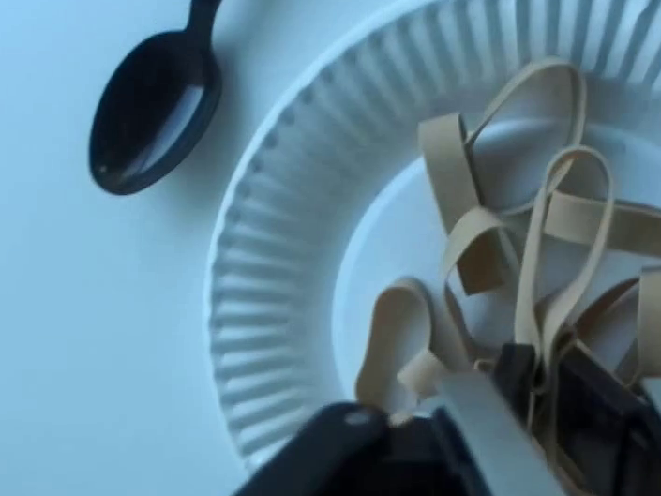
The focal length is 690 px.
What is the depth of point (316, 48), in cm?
22.6
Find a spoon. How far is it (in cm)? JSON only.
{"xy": [159, 100], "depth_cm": 22.5}
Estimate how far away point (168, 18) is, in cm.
23.2
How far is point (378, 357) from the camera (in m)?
0.231
